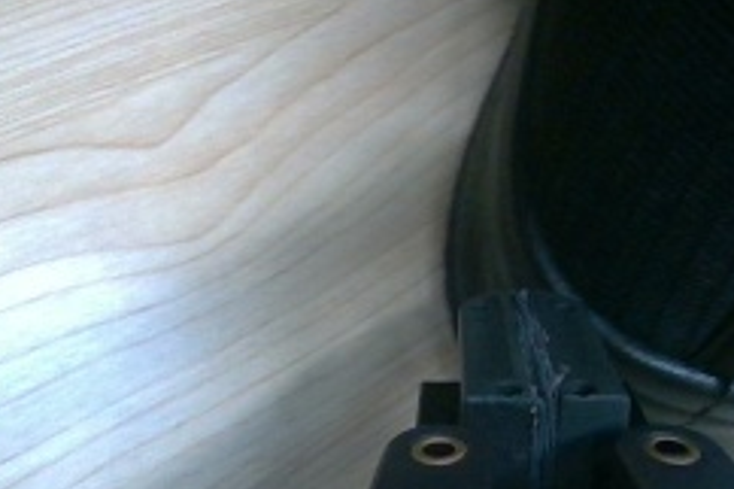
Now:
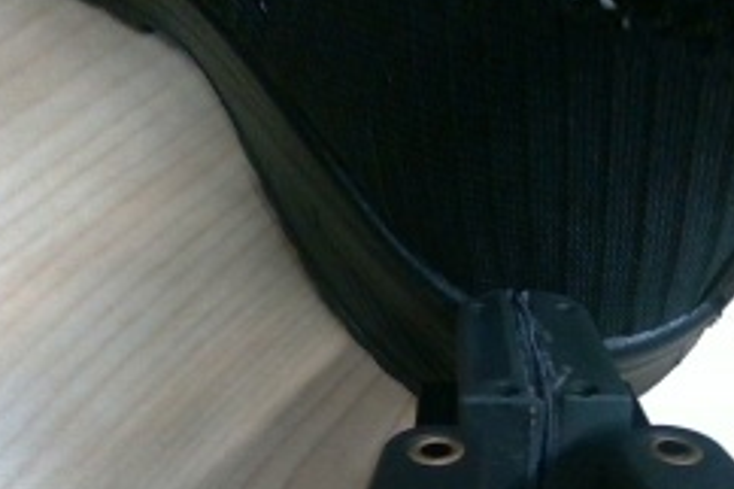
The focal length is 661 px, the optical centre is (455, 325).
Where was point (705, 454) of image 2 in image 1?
on the gripper
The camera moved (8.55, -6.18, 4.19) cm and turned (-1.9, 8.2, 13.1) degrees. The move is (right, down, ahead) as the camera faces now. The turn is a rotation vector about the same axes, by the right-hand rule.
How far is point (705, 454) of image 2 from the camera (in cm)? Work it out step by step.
In image 1: it moves with the camera, so can't triangulate
Depth ≈ 7.3 cm
